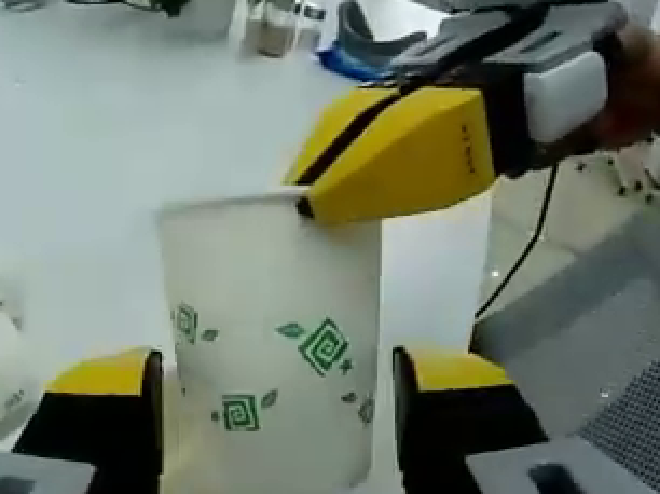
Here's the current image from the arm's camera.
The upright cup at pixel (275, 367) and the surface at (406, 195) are 55 mm apart.
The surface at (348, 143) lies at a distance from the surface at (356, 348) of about 56 mm.
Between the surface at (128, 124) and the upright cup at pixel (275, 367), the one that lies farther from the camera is the surface at (128, 124).
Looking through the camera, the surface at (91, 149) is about 419 mm away.
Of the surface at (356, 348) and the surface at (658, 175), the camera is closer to the surface at (356, 348).
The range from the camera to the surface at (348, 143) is 121 mm.
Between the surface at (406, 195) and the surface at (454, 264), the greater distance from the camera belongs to the surface at (454, 264).
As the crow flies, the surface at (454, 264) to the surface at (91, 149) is 381 mm.
